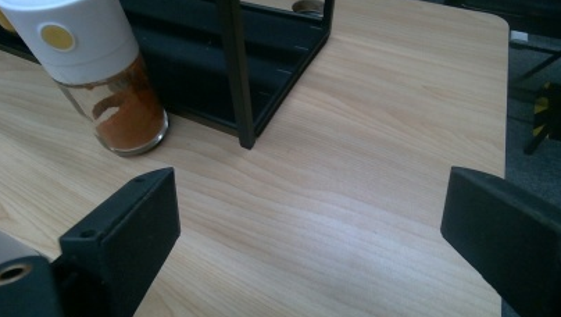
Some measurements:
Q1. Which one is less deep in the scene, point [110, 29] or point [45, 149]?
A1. The nearer one is point [110, 29].

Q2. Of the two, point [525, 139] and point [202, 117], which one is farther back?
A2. Point [525, 139] is the more distant one.

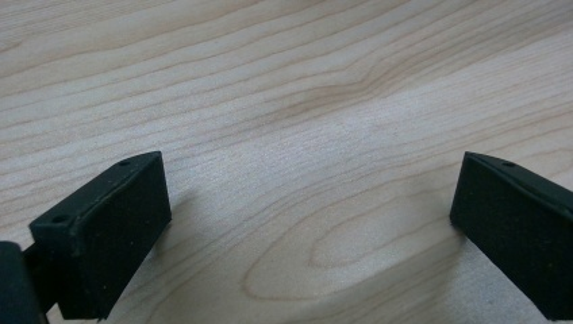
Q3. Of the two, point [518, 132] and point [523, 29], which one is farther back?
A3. Point [523, 29] is the more distant one.

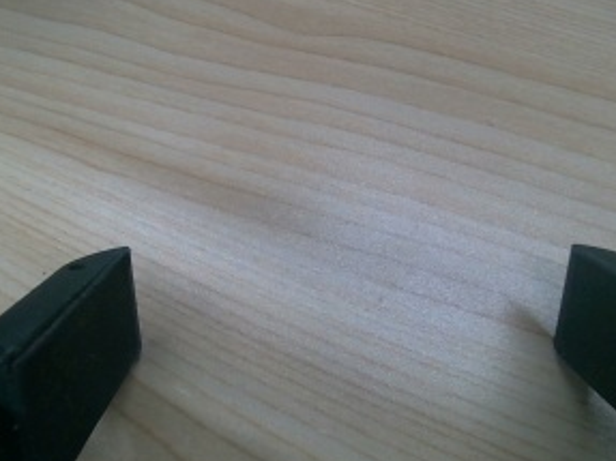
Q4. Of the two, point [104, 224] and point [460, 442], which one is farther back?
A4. Point [104, 224] is the more distant one.

